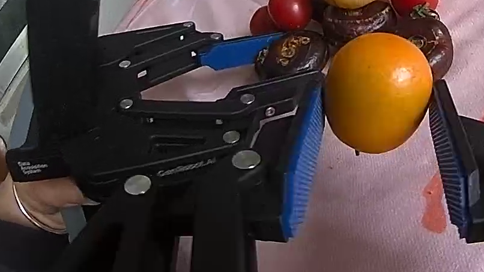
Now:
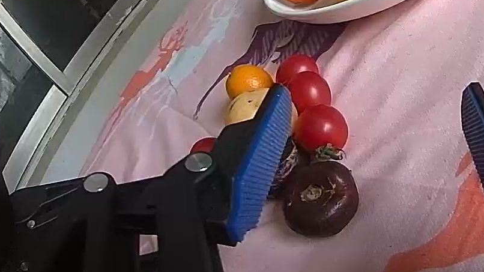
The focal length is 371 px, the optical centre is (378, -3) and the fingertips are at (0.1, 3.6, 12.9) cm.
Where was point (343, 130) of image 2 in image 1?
out of view
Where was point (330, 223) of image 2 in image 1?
[434, 70]
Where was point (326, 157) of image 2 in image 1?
[423, 15]
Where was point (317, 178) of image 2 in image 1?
[418, 31]
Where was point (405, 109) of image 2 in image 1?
out of view
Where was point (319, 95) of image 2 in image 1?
out of view
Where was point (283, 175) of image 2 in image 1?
[375, 26]
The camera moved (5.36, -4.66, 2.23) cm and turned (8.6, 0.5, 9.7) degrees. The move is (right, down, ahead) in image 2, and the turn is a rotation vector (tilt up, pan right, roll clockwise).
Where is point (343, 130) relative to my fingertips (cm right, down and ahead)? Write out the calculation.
In image 1: out of view, so can't triangulate
Estimated depth ≈ 19.2 cm
Right of the camera ≈ -1.9 cm
Down from the camera ≈ 7.3 cm
Offset = (right, down, depth) - fingertips = (-1.9, 7.3, 19.2) - (0.1, 3.6, 12.9) = (-2.0, 3.7, 6.3) cm
Between the fingers? no
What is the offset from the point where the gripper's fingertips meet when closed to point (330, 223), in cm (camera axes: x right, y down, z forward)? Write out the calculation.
In image 1: (434, 70)
Lens distortion: too large to triangulate
Estimated depth ≈ 14.5 cm
Right of the camera ≈ -2.2 cm
Down from the camera ≈ 10.3 cm
Offset = (right, down, depth) - fingertips = (-2.2, 10.3, 14.5) - (0.1, 3.6, 12.9) = (-2.3, 6.7, 1.6) cm
Between the fingers? no
